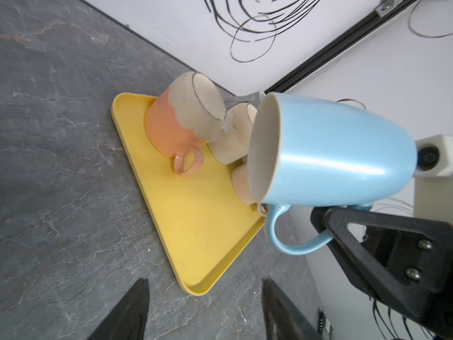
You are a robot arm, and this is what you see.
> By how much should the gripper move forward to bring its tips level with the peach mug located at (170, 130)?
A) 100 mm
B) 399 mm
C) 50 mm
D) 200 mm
D)
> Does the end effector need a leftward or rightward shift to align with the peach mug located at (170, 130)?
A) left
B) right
A)
